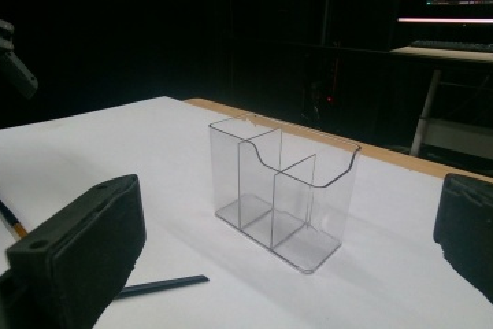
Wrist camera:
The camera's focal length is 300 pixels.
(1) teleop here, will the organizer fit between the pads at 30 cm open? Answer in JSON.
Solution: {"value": true}
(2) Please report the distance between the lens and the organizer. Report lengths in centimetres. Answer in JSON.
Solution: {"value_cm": 24.0}
